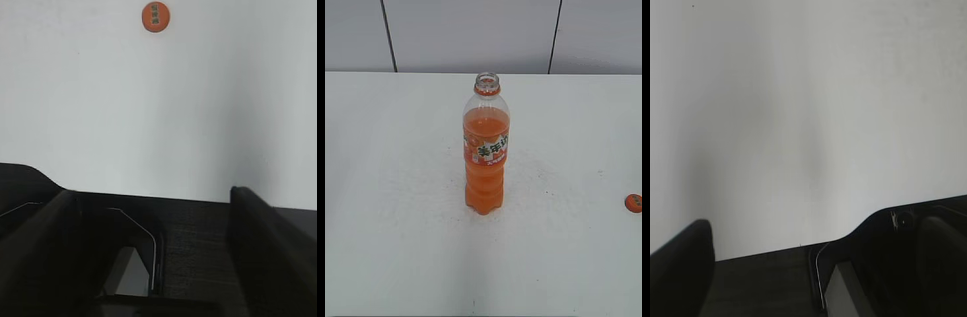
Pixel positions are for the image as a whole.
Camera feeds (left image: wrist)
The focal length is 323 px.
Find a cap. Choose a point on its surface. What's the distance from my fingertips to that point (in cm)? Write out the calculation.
Where the fingertips would meet: pixel (155, 214), depth ≈ 12.1 cm
Cap: pixel (154, 15), depth ≈ 33.6 cm
Forward = object depth - fingertip depth = 33.6 - 12.1 = 21.5 cm
Right of the fingertips ≈ -0.2 cm
Down from the fingertips ≈ -16.1 cm
Total distance = √(forward² + right² + down²) = √(21.5² + (-0.2)² + (-16.1)²) = 26.9 cm
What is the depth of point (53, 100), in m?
0.35
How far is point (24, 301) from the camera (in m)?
0.07
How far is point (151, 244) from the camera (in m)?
1.08
